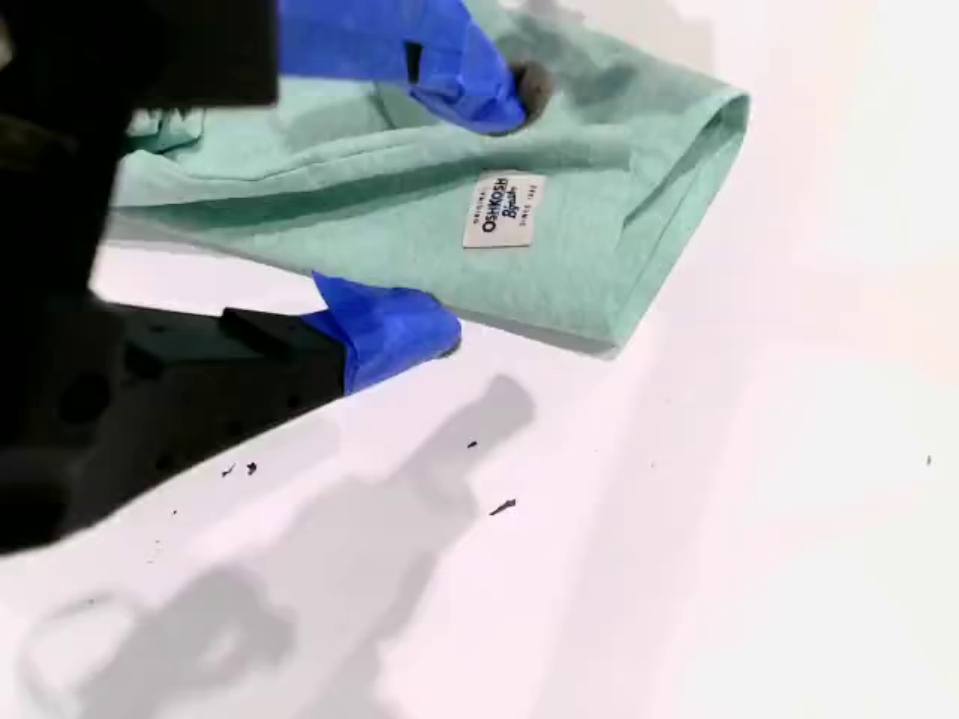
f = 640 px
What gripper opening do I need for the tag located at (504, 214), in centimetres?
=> 1.8 centimetres
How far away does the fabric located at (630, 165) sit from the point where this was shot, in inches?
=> 6.5 inches
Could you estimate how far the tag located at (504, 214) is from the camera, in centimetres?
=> 16.7 centimetres
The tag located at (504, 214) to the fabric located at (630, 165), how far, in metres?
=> 0.035 metres
